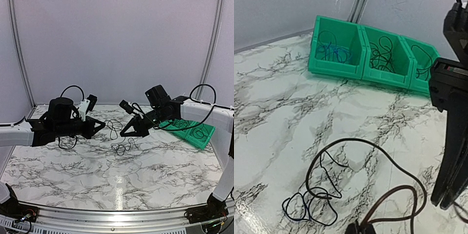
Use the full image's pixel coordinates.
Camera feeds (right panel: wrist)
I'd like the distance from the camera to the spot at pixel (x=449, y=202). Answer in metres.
0.131 m
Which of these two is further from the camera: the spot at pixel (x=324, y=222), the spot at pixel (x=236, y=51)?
the spot at pixel (x=236, y=51)
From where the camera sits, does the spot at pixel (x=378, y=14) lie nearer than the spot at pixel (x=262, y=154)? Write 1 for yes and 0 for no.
0
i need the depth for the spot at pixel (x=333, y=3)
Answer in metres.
0.667 m
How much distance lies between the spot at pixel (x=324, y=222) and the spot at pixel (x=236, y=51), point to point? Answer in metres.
0.446 m
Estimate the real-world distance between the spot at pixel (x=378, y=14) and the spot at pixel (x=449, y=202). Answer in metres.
0.738 m
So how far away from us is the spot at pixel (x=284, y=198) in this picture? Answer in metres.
0.299 m
